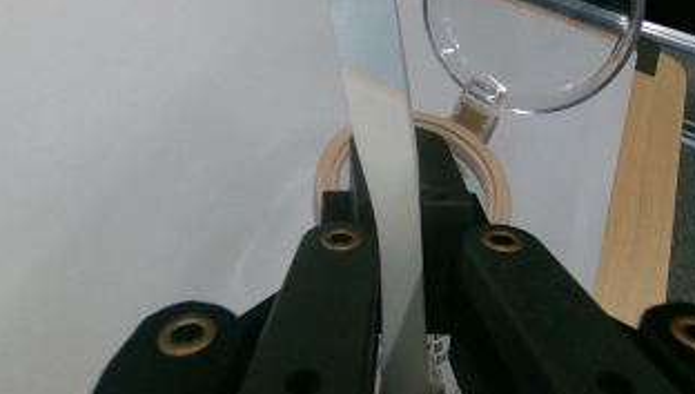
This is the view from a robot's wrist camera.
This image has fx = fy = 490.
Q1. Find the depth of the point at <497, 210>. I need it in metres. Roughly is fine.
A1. about 0.19 metres

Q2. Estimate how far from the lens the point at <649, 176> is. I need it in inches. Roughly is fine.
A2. about 14 inches

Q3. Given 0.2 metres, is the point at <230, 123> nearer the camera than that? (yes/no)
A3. no

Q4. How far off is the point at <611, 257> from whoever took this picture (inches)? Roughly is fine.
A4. about 12 inches

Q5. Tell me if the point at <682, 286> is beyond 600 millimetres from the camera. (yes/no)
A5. yes

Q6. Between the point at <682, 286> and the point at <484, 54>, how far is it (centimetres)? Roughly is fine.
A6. about 104 centimetres

